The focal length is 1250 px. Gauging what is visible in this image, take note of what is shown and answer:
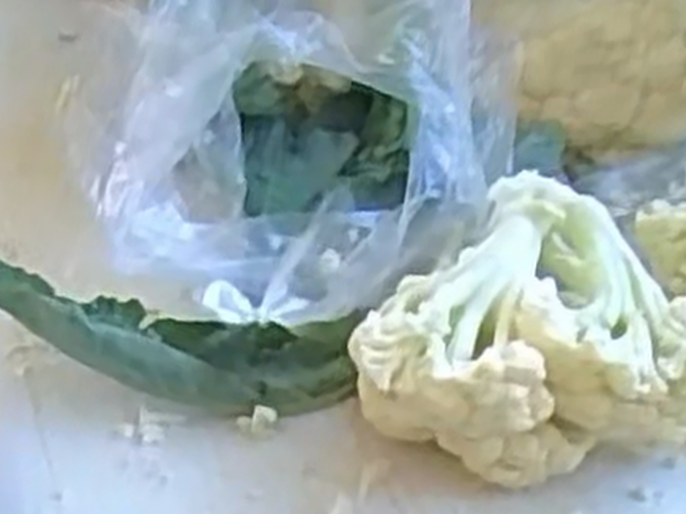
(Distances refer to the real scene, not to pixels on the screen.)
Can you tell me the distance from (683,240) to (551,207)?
0.076 metres

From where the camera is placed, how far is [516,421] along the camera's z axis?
17.41 inches

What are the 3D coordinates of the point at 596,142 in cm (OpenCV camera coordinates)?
(12.6, -5.7, 63.2)

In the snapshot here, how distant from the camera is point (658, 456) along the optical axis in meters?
0.511

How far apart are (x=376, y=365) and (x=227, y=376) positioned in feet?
0.298

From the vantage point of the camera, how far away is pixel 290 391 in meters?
0.521

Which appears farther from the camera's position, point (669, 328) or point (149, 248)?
point (149, 248)

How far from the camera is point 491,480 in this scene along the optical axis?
489 millimetres

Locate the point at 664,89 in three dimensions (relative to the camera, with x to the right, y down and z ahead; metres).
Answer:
(0.154, -0.081, 0.614)

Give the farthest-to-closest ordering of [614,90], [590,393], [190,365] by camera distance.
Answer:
1. [614,90]
2. [190,365]
3. [590,393]

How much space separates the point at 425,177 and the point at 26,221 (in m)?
0.269

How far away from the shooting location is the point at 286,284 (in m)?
0.535

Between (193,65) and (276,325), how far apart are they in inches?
4.44

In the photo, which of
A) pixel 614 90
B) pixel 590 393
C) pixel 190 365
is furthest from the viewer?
pixel 614 90

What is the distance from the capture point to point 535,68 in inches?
24.56

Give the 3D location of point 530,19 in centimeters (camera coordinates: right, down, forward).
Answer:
(9.2, -11.6, 62.0)

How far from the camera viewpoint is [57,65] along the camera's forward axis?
0.798 meters

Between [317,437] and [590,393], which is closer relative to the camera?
[590,393]

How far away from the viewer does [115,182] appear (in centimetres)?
50.9

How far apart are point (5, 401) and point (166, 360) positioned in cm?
7.7

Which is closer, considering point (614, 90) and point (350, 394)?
point (350, 394)

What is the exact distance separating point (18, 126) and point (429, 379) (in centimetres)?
40.2

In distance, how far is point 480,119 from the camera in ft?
1.838
